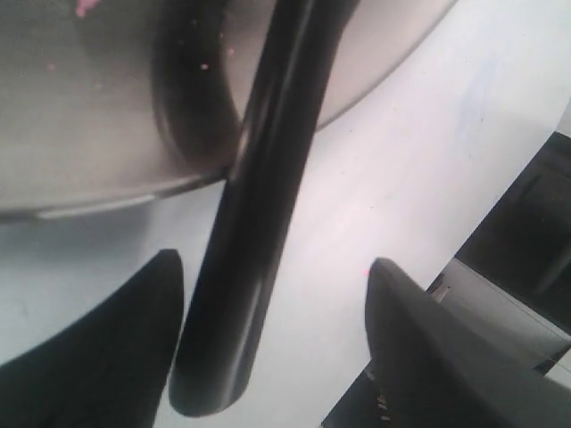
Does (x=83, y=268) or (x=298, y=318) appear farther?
(x=298, y=318)

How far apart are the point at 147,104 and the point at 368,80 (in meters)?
0.071

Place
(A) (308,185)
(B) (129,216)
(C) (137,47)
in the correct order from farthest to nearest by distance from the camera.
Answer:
(A) (308,185), (B) (129,216), (C) (137,47)

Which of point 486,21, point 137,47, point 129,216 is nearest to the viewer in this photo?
point 137,47

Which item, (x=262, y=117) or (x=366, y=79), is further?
(x=366, y=79)

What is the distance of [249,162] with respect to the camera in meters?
0.094

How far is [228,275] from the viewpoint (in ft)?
0.320

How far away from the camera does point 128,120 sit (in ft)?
0.284

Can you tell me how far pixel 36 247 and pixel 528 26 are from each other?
0.299m

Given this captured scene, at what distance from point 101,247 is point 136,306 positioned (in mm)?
25

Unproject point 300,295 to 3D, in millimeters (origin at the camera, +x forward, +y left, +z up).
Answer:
(210, -8, -49)

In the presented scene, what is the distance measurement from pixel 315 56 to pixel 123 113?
4.0 cm

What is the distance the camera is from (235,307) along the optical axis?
98mm

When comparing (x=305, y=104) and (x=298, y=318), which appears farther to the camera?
(x=298, y=318)

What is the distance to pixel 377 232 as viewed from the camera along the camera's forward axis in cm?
25.5

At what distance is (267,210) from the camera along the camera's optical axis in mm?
96

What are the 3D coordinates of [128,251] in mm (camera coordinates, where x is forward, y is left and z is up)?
(114, 40, -15)

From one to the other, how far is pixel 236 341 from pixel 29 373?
0.043m

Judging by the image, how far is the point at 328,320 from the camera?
26.1 centimetres

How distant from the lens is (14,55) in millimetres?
72

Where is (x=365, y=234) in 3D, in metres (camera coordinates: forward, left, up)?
(0.239, -0.044, -0.022)

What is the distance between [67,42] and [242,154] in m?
0.038

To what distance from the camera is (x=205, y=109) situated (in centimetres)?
10.0
